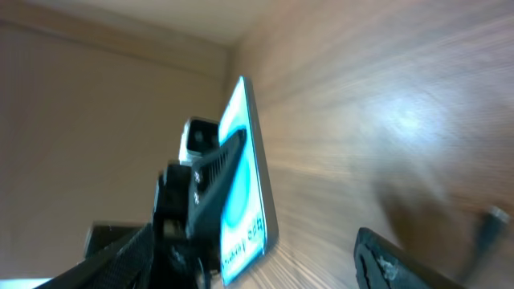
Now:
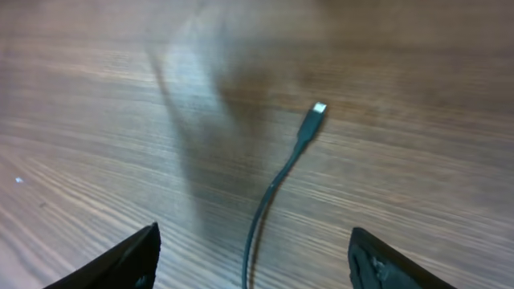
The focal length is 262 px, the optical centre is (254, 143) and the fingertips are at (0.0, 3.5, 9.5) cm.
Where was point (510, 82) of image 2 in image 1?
out of view
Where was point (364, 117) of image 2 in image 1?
out of view
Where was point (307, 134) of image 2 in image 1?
[485, 240]
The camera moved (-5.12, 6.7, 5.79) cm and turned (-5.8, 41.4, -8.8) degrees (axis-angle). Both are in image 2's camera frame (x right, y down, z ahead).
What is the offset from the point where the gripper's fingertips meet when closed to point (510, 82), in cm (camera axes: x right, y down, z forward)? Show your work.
Same point in image 1: out of view, so can't triangulate
Estimated depth ≈ 15.9 cm
Right of the camera ≈ 15.7 cm
Down from the camera ≈ -3.8 cm
From the fingertips = (right, down, depth) - fingertips = (15.7, -3.8, 15.9) - (0.0, 3.5, 9.5) = (15.7, -7.3, 6.4) cm
Between the fingers? no
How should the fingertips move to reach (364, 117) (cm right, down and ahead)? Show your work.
Same point in image 1: out of view, so can't triangulate
Estimated depth ≈ 18.8 cm
Right of the camera = (x - centre x) · depth / focal length = (364 - 254) · 18.8 / 262 = 7.9 cm
Down from the camera = (y - centre y) · depth / focal length = (117 - 143) · 18.8 / 262 = -1.9 cm
From the fingertips = (right, down, depth) - fingertips = (7.9, -1.9, 18.8) - (0.0, 3.5, 9.5) = (7.9, -5.4, 9.3) cm
Between the fingers? no
